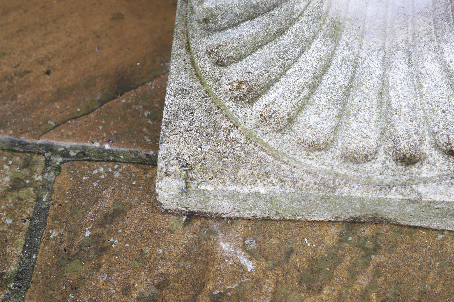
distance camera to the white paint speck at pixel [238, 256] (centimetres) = 37
